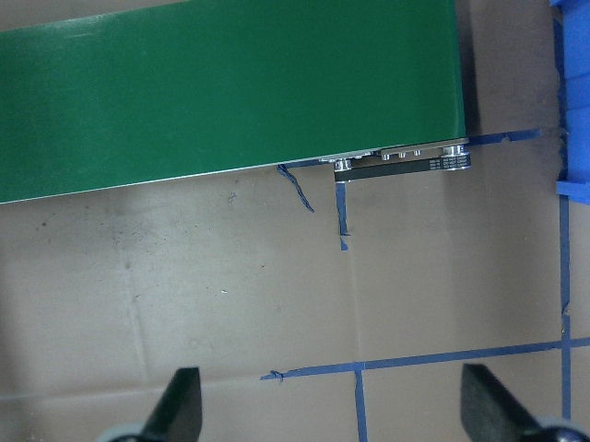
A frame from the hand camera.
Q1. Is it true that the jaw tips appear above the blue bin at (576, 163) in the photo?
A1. No.

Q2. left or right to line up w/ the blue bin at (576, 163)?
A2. From what I can see, right.

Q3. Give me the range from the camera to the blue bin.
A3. 435 mm or so.

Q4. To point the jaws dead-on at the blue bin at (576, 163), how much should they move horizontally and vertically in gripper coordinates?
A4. Move the gripper 272 mm right and 85 mm up.

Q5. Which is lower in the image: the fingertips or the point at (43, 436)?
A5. In the image, the point at (43, 436) appears lower than the fingertips.

